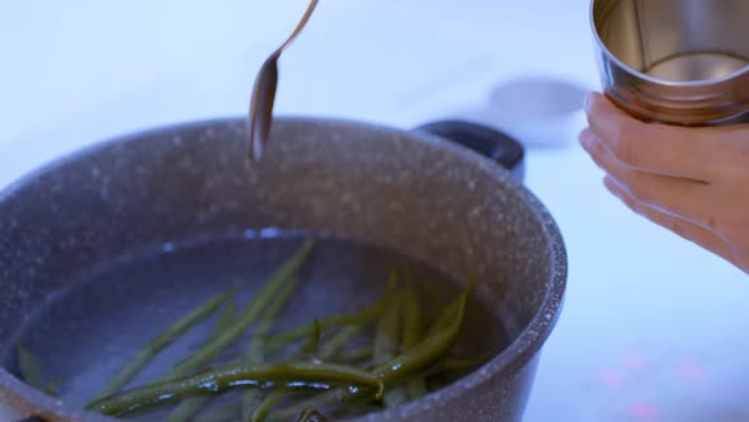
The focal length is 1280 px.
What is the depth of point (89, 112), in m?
0.776
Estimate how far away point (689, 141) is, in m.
0.498
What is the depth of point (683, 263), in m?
0.653
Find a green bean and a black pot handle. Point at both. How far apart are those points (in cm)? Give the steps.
Green bean: pixel (235, 380), depth ≈ 52.6 cm
Black pot handle: pixel (481, 142), depth ≈ 65.5 cm
Difference across the image ≈ 15.3 cm
Depth difference = 65.5 − 52.6 = 12.9 cm
Total distance = √(difference across the image² + depth difference²) = √(15.3² + 12.9²) = 20.0 cm
